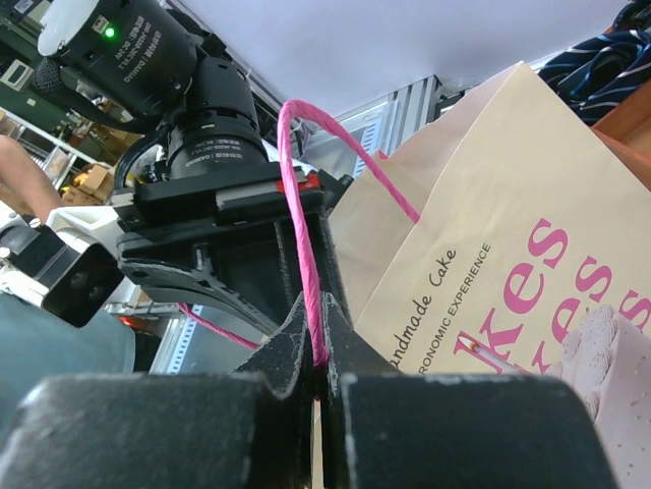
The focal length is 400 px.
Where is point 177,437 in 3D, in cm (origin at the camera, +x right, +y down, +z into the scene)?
(-1.2, 1.5, 3.1)

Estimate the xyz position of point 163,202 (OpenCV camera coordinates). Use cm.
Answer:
(-7.4, -2.0, 18.4)

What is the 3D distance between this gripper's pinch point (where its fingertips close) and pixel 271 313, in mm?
46

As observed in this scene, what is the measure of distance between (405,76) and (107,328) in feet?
2.688

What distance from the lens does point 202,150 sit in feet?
0.692

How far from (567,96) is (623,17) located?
77mm

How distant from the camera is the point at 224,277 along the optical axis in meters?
0.191

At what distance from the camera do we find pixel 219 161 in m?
0.207

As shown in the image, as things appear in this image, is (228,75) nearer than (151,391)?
No

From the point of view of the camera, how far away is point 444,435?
0.031 meters

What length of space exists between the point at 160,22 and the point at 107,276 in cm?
13.4

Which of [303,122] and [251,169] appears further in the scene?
[303,122]

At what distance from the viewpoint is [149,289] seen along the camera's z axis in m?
0.206

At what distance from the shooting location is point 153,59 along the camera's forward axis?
7.69 inches

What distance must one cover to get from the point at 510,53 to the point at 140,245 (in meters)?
0.616

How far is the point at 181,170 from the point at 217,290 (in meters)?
0.070

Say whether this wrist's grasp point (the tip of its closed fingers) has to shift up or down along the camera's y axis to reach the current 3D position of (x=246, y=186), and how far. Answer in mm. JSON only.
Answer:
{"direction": "up", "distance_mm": 49}

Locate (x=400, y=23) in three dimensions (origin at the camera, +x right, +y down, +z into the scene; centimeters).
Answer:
(11.6, -33.4, 59.5)

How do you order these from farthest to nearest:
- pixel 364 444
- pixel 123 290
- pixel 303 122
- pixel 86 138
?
pixel 86 138
pixel 123 290
pixel 303 122
pixel 364 444

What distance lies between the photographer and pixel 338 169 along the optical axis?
0.721 m

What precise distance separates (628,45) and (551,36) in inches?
8.79

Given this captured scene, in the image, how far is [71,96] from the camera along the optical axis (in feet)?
0.676

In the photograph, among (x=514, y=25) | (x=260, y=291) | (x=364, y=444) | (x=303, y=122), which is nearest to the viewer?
(x=364, y=444)

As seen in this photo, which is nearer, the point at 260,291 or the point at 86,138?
the point at 260,291

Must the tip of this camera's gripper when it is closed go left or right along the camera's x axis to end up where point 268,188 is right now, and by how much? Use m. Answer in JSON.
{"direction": "left", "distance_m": 0.024}

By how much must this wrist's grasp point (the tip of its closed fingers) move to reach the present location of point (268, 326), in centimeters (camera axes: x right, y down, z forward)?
(-2.4, 1.8, 4.0)

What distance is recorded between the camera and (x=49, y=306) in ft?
0.625
